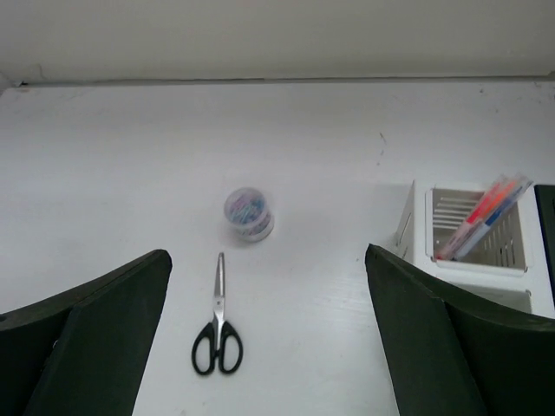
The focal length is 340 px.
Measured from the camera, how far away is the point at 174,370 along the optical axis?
0.418 metres

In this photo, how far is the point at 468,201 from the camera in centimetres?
33.2

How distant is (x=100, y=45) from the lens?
65.7 cm

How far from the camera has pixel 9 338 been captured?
0.062 metres

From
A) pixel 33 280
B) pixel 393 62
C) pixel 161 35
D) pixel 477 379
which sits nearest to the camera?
pixel 477 379

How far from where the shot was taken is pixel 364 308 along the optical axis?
1.357ft

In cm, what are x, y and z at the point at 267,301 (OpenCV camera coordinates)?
(-1.5, 11.6, 43.8)

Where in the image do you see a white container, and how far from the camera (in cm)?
(473, 267), 28.6 cm

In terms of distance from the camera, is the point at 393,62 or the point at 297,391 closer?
the point at 297,391

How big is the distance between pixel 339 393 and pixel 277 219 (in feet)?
0.765

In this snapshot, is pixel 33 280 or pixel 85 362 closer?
pixel 85 362

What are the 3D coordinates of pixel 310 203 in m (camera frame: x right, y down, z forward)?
(0.045, -0.010, 0.496)

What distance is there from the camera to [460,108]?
0.527 metres

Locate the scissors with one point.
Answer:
(217, 334)

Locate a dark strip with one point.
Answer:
(547,217)

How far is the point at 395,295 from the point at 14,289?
23.78 inches

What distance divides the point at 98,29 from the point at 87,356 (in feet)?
2.331

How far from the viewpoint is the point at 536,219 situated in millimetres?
300

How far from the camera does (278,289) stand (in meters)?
0.443

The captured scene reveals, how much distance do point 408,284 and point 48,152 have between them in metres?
0.738
